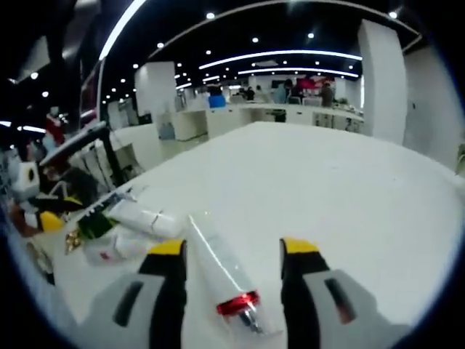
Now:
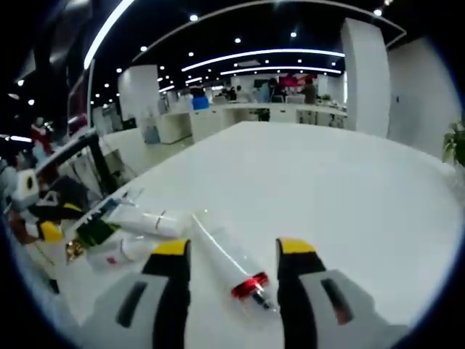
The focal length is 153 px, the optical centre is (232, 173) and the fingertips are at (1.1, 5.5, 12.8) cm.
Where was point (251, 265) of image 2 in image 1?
[242, 278]
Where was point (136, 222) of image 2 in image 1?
[133, 220]
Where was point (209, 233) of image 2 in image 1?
[204, 237]
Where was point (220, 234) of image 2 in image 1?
[215, 240]
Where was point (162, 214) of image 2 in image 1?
[160, 213]
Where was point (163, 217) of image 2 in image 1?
[161, 215]
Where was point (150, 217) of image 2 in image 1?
[148, 215]
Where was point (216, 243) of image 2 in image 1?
[210, 250]
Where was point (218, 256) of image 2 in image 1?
[209, 264]
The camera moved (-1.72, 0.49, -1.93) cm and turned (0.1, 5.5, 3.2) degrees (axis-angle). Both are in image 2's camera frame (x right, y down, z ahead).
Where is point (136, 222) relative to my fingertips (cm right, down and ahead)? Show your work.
In image 1: (133, 220)
Lens distortion: significant, but it mostly cancels in the depth
Corrected for the turn = (133, 220) rotated by (-0.1, -5.5, -3.2) degrees = (114, 230)
Shift in x = 114 - 136 = -22 px
Pixels from centre = 114 - 232 = -118 px
Depth = (focal length · move right - pixels from centre · move ahead) / shift = (153 · (-1.72) - (-118) · (-1.93)) / (-22) = (-263.16 - 227.74) / (-22) = -490.9 / (-22) = 22.3 cm
Right of the camera ≈ -17.1 cm
Down from the camera ≈ 8.9 cm
From the fingertips = (right, down, depth) - fingertips = (-17.1, 8.9, 22.3) - (1.1, 5.5, 12.8) = (-18.2, 3.4, 9.5) cm
If I closed now, would that point be between the fingertips? no
